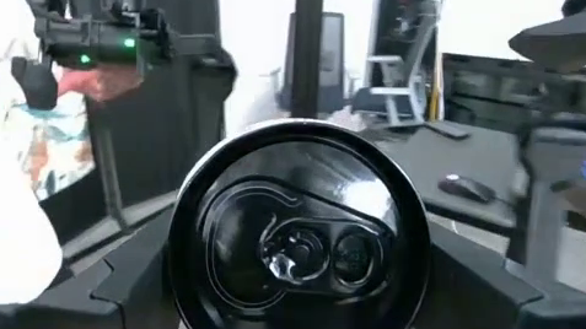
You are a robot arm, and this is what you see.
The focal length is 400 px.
Q1. Along the viewing direction, how far away is pixel (189, 125)? Roughly is fine.
A1. Roughly 257 centimeters from the viewpoint.

Q2. Tell me how far into the scene pixel (429, 0) sits, measured from the camera. Roughly is fine.
A2. The depth is 312 centimeters.

Q3. What distance is pixel (108, 149) from the camera at? Roughly is fine.
A3. Close to 214 centimeters.

Q4. I need to know which is nearer the camera, pixel (35, 167) or pixel (349, 290).
A4. Going with pixel (349, 290).

Q5. In this picture, how far from the camera is pixel (168, 270)? Roughly is fine.
A5. 8 centimeters or so.

